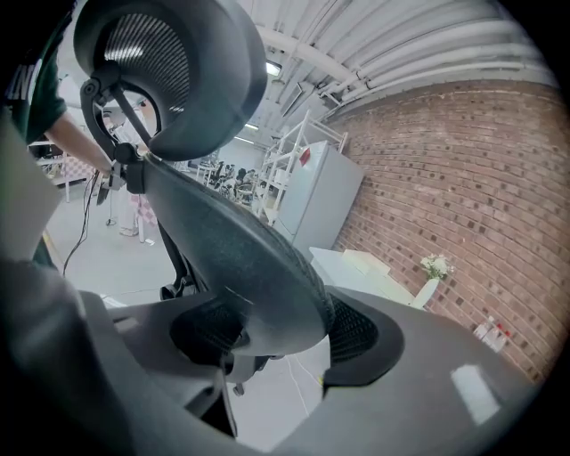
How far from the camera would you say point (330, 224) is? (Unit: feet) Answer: 4.3ft
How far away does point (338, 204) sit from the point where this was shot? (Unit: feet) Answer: 4.1ft
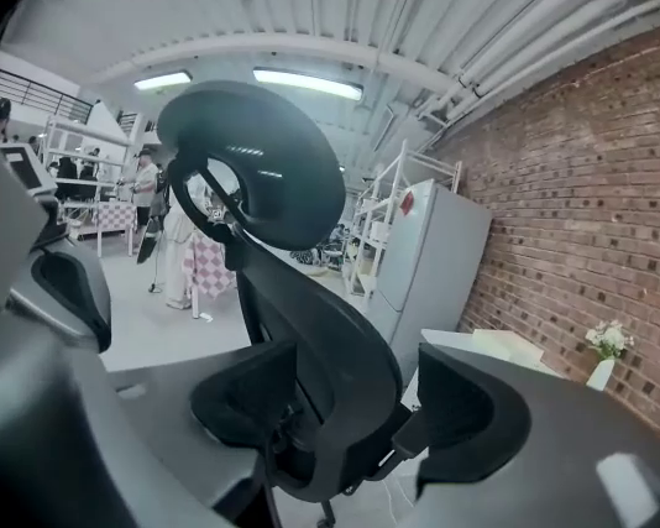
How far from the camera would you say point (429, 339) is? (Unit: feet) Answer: 2.4ft
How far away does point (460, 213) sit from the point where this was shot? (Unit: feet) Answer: 3.2ft
